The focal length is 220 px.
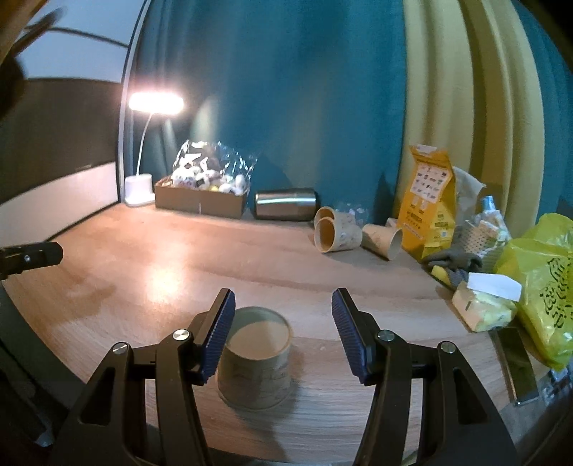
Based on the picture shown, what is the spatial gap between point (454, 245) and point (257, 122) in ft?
2.006

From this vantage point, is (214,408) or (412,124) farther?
(412,124)

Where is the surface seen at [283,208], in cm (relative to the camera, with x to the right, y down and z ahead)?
(0.2, -6.5, 55.1)

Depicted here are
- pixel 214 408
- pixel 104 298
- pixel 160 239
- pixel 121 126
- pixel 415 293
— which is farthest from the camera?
pixel 121 126

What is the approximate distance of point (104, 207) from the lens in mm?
480

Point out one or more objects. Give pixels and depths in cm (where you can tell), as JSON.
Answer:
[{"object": "yellow plastic bag", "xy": [541, 287]}, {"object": "lit desk lamp", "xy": [139, 189], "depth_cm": 54.4}, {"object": "wooden table", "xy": [143, 272], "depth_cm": 29.6}, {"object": "tan paper cup", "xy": [256, 362], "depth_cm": 12.7}]

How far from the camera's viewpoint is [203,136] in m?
0.562

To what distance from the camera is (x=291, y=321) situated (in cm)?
26.4

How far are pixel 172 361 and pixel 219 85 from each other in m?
0.643

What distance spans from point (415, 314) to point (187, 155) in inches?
25.10

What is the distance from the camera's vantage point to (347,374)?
19.4 cm

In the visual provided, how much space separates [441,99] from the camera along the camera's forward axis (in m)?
0.422

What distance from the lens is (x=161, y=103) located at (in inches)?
17.31

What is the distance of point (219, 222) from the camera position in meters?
0.514

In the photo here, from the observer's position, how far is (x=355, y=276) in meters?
0.373

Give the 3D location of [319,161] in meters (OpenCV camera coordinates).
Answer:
(0.104, -0.204, 0.589)

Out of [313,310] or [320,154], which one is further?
[320,154]

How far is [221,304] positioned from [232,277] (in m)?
0.232
